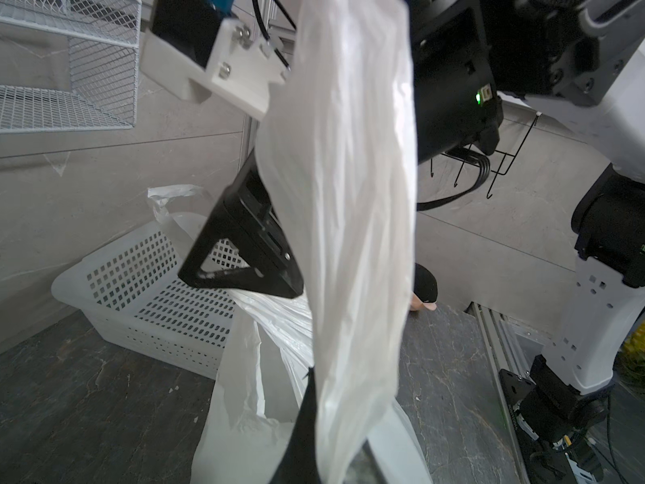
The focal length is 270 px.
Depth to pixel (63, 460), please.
~11.8 inches

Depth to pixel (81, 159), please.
~16.4 inches

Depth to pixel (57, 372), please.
~14.4 inches

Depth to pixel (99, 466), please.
~11.9 inches

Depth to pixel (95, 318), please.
~14.1 inches

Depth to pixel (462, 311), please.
~27.8 inches

